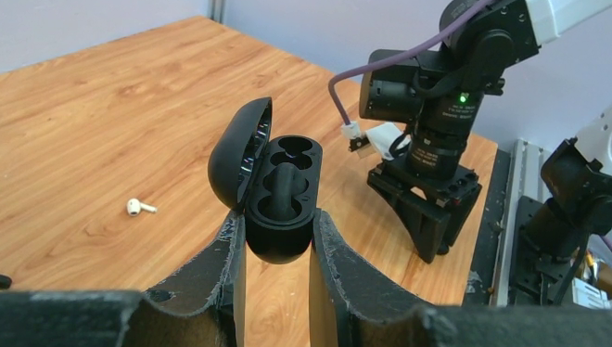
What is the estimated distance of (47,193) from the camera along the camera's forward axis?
425 millimetres

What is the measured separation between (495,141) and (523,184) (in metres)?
0.17

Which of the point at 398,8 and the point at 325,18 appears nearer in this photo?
the point at 398,8

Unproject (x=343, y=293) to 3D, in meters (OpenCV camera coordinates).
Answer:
(0.007, 0.023, 0.077)

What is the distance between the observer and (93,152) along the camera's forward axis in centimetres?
49.2

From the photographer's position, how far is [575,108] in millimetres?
741

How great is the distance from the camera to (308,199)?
13.5cm

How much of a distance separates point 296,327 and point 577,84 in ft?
2.19

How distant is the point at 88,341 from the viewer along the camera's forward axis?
31 millimetres

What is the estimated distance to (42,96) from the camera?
55.2cm

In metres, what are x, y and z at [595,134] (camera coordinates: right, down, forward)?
(0.319, -0.042, 0.454)

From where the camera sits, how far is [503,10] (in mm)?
339

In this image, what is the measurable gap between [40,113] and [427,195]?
51.1 cm

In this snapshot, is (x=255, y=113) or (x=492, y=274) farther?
(x=492, y=274)

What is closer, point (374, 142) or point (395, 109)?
point (395, 109)

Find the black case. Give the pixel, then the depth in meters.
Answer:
(282, 188), 0.133 meters

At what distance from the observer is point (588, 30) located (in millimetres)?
677

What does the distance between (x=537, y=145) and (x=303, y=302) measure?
628 millimetres
